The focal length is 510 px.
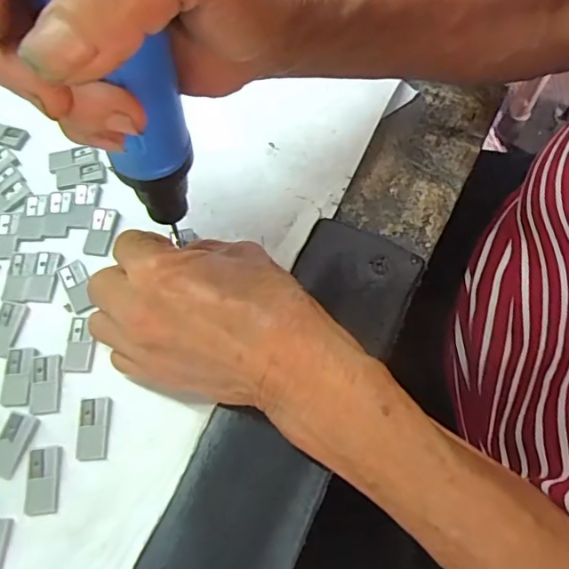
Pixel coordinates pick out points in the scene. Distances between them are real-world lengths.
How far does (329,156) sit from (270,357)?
0.149 meters

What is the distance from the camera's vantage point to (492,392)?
267 millimetres

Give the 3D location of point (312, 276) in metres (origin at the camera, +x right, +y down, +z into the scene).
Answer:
(0.014, -0.004, 0.257)

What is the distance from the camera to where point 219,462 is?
219 millimetres

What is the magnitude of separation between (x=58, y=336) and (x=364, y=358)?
0.519ft

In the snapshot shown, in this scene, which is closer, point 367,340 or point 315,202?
point 367,340

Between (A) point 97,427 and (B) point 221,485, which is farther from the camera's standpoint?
(A) point 97,427

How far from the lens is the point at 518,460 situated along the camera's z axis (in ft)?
0.755

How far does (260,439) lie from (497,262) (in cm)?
17.4

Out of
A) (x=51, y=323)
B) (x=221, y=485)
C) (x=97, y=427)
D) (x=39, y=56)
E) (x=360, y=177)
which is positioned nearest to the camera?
(x=39, y=56)

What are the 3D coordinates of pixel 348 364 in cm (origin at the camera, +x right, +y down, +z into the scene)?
(2.4, 3.0, 19.1)

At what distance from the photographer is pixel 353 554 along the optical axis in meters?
0.359

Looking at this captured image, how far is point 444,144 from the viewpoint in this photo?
304 mm

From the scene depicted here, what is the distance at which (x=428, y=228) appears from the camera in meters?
0.279

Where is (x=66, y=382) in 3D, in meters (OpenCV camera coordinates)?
(-0.106, 0.048, 0.249)

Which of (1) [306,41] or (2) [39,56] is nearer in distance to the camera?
(2) [39,56]

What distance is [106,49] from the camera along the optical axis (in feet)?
0.424

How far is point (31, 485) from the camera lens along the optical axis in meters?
0.227

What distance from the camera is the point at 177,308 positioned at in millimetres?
194

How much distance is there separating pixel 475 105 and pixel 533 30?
0.066 m

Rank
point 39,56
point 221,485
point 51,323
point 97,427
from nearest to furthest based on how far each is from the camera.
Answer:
point 39,56 < point 221,485 < point 97,427 < point 51,323

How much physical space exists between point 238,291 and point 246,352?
2.4 centimetres

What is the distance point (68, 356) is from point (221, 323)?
106 millimetres
